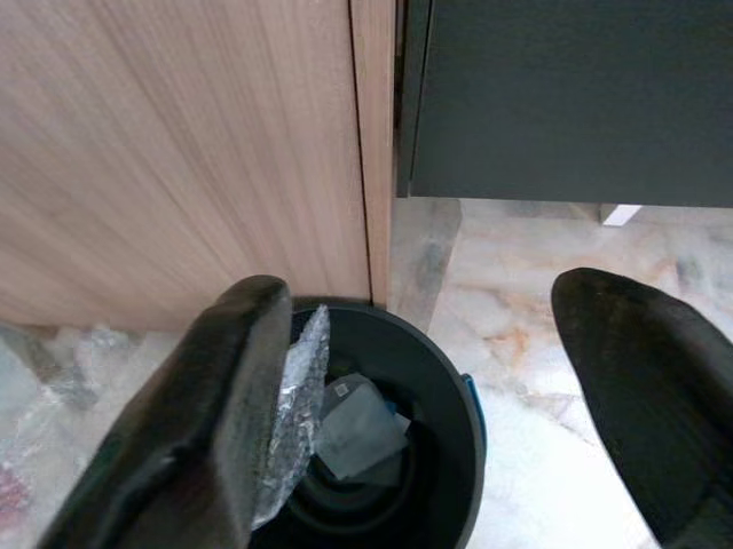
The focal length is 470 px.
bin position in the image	x=457, y=394
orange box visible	No
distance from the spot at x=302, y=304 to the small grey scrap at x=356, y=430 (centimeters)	27.4
